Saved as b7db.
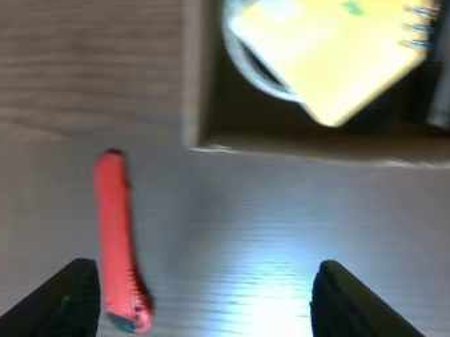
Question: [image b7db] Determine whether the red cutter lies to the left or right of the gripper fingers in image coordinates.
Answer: left

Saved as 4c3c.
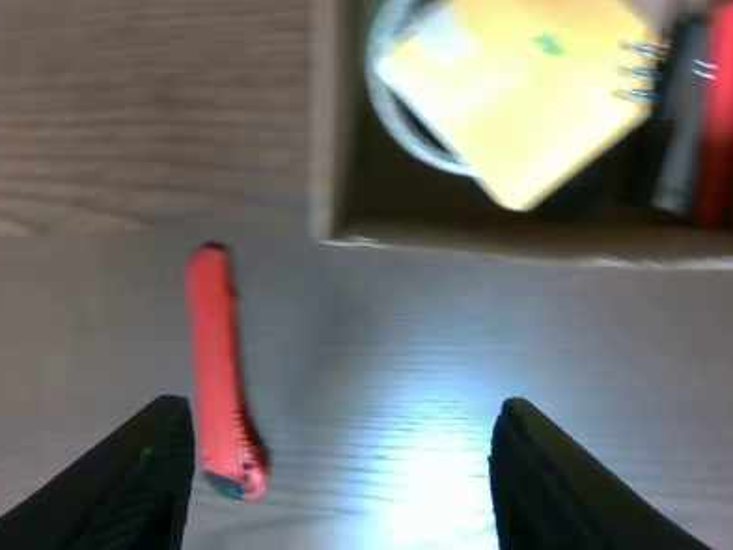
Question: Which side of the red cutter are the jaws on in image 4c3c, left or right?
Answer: right

